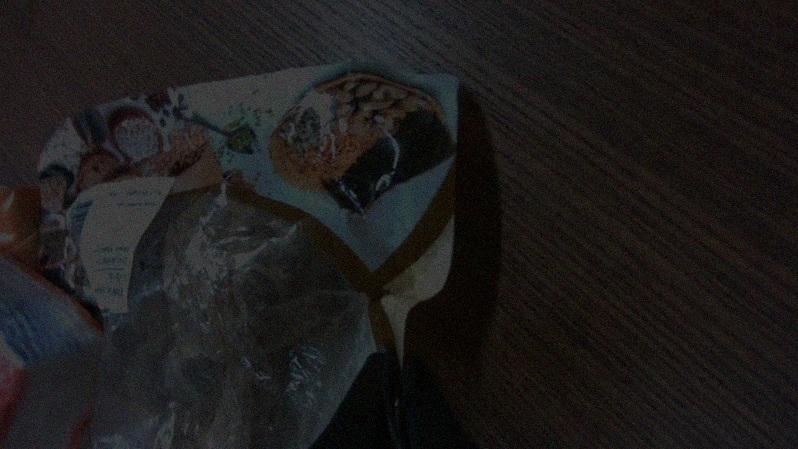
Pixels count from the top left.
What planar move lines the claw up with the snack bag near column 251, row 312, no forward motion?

Left by 1.4 inches, up by 0.4 inches.

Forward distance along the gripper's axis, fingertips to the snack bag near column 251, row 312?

About 0.3 inches.

